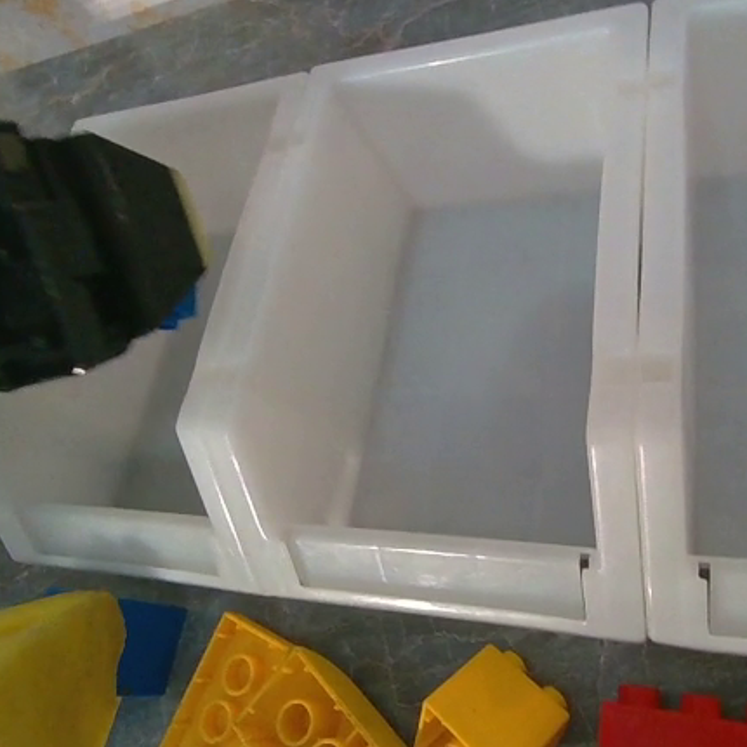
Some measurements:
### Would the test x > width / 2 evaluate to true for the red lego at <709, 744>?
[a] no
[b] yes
b

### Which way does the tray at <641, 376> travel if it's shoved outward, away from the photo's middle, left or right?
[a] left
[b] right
b

